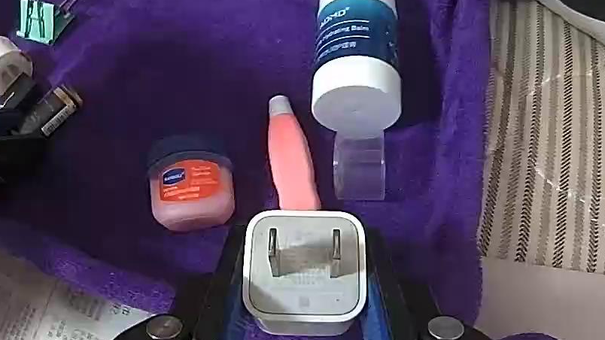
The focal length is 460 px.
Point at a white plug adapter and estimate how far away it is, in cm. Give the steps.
Location: (303, 271)
Endpoints: (242, 270), (367, 275)
Size in pixels = sqrt((367 - 242)^2 + (275 - 270)^2) = 125 px
Real size ≈ 2.8 cm
Distance from the camera = focal length * real size / size in pixels = 460 * 2.8 / 125 = 10.3 cm
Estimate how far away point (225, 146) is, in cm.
20.4
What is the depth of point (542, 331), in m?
0.142
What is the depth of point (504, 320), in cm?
14.8
